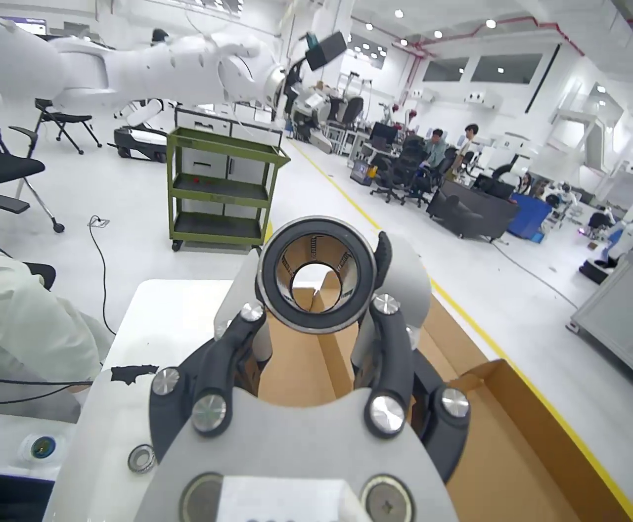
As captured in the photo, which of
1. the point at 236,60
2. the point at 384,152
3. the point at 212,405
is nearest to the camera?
the point at 212,405

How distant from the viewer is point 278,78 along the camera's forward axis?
41.2 centimetres

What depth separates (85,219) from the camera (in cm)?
161.6

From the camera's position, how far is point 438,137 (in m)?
3.577

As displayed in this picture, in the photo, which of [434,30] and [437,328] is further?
[434,30]

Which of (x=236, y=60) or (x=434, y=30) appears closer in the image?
(x=236, y=60)

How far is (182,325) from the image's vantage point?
526 millimetres

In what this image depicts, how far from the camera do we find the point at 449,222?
3017 millimetres

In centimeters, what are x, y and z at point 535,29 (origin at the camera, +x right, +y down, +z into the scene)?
(389.4, -376.4, 340.4)

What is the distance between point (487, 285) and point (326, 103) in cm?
252.5

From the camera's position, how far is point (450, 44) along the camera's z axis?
4965 millimetres

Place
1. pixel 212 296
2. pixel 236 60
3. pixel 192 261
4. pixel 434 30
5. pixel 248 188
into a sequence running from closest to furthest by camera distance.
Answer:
1. pixel 236 60
2. pixel 212 296
3. pixel 192 261
4. pixel 248 188
5. pixel 434 30

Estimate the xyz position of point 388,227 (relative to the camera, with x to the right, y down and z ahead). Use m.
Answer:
(0.943, -0.275, 2.755)

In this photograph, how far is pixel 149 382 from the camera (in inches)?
14.06

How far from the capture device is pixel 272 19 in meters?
4.824

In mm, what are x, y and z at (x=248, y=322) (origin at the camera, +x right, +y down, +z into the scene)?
(-21, 26, 84)

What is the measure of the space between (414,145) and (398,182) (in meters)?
0.575

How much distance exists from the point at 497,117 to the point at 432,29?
7.667 feet

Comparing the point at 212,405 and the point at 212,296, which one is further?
the point at 212,296

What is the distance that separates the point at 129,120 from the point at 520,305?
4.597 m

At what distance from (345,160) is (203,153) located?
3.961m

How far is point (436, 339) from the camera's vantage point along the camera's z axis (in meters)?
0.482

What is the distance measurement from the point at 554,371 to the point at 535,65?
5408 millimetres
